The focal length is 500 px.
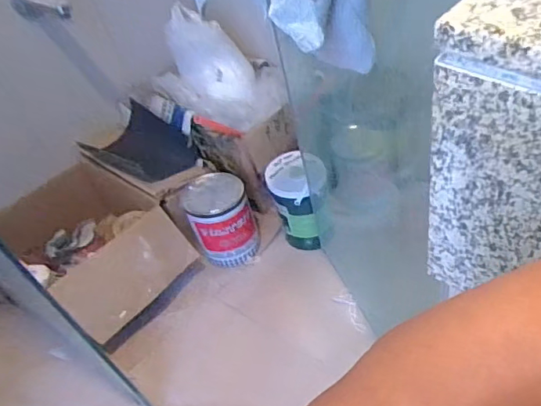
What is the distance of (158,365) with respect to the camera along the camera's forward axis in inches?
51.07

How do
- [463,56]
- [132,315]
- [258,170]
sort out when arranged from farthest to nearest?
[258,170] → [132,315] → [463,56]

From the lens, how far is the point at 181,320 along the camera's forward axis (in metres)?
1.36

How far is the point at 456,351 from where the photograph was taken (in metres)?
0.18

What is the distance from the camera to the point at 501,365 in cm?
17.1

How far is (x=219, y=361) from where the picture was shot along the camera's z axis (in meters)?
1.28

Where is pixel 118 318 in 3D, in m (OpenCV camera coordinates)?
(-0.351, 0.287, 1.301)

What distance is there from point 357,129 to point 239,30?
39.0 cm

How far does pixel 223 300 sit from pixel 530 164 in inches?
43.70

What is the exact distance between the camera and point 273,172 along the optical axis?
1.36 m

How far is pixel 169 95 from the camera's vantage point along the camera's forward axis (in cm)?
144.9

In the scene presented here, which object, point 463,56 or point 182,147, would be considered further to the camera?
point 182,147

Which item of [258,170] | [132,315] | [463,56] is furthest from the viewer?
[258,170]

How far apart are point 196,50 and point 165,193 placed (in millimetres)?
374

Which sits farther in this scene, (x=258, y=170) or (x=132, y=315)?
(x=258, y=170)

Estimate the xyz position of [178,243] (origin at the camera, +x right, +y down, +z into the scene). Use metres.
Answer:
(-0.222, 0.112, 1.378)

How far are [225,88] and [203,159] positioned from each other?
19.3 cm

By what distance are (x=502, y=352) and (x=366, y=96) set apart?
49.17 inches

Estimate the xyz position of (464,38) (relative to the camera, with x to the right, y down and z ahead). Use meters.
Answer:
(0.121, -0.101, 0.310)

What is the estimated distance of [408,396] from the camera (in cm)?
18.3

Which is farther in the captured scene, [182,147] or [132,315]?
[182,147]

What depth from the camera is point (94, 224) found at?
1554 millimetres

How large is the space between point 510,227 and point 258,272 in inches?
42.63
